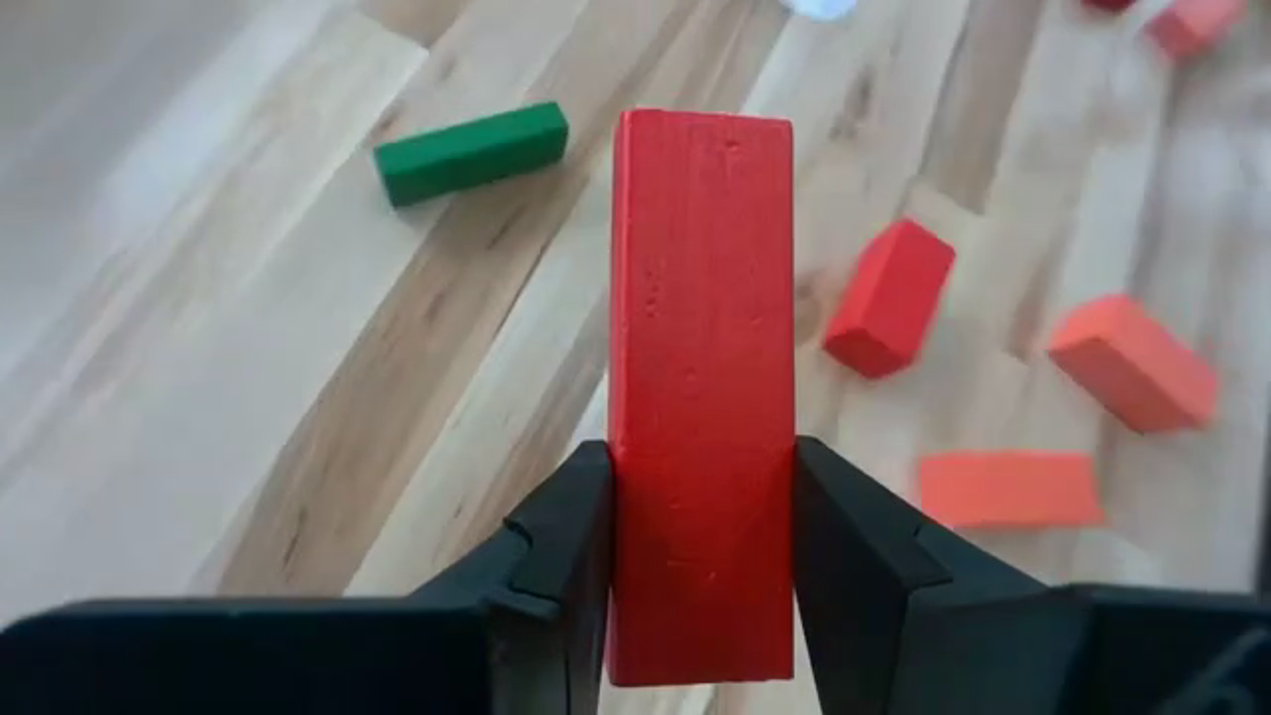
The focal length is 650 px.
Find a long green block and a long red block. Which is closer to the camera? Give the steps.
Long green block: at (447, 159), depth ≈ 24.0 cm
Long red block: at (704, 215), depth ≈ 10.1 cm
Compare the depths: 10.1 < 24.0
Closer to the camera: long red block
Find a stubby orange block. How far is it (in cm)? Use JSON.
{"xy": [1119, 354], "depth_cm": 28.2}
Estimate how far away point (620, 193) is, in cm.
10.2
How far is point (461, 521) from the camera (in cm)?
22.7
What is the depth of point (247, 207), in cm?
24.0
